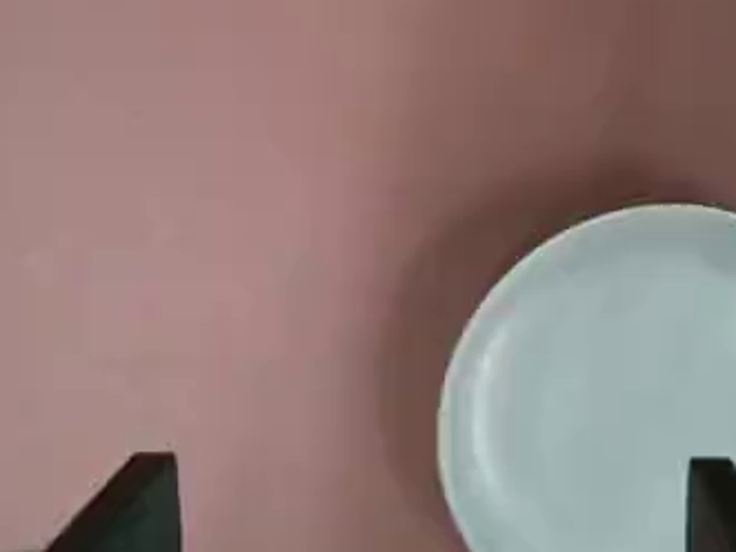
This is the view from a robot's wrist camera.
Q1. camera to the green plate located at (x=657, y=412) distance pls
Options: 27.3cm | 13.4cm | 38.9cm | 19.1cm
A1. 38.9cm

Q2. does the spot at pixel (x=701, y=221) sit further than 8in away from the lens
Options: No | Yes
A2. Yes

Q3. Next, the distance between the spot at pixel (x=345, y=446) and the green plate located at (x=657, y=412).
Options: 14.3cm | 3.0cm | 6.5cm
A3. 14.3cm

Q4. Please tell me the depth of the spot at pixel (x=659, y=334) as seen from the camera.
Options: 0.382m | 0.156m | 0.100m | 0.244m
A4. 0.382m

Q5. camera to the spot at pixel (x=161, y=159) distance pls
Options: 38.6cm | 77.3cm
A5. 38.6cm

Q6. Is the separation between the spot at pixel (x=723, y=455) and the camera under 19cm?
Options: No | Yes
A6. No

